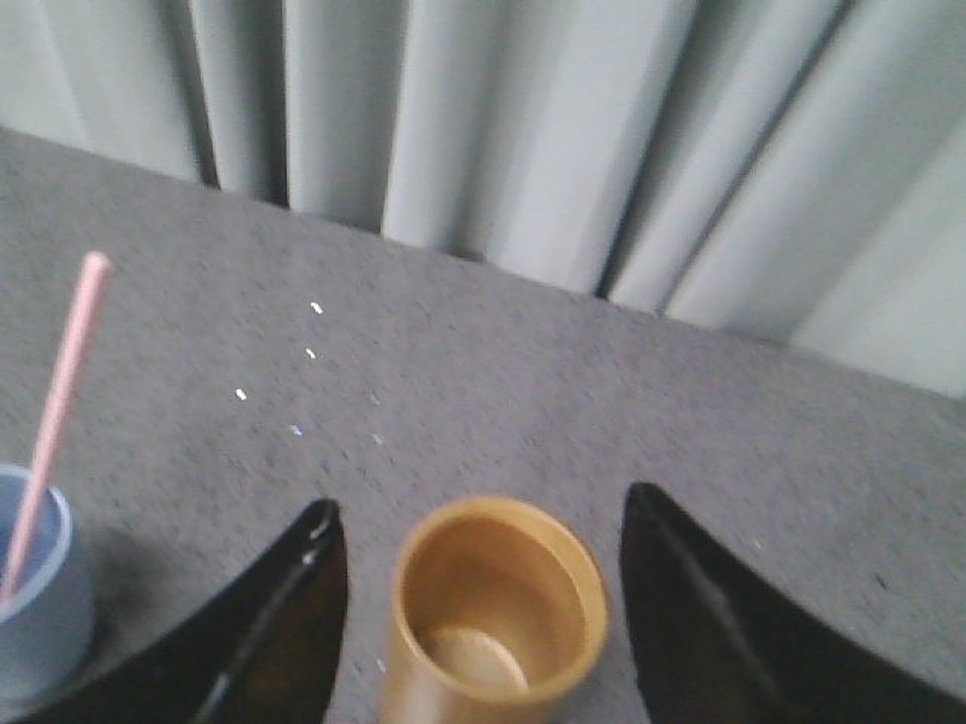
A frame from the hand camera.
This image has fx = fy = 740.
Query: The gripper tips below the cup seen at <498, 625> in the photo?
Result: No.
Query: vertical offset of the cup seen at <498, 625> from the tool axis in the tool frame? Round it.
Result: Shift 0.19 metres down.
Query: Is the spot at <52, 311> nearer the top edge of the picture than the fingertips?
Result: Yes.
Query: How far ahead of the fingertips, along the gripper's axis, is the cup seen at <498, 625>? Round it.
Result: 0.20 metres in the pointing direction.
